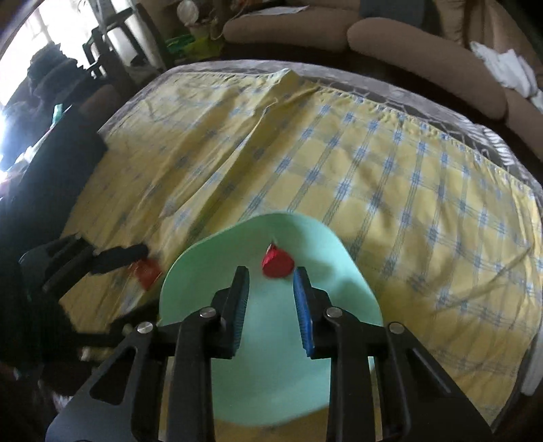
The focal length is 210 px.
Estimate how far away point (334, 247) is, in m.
0.13
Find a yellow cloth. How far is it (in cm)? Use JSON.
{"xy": [390, 177], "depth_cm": 16.4}
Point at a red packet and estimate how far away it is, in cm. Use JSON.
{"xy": [147, 274], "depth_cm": 15.4}
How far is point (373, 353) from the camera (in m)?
0.06
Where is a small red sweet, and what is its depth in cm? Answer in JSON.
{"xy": [277, 264], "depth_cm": 14.0}
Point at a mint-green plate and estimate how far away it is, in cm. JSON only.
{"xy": [353, 292], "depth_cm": 12.0}
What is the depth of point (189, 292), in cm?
14.2
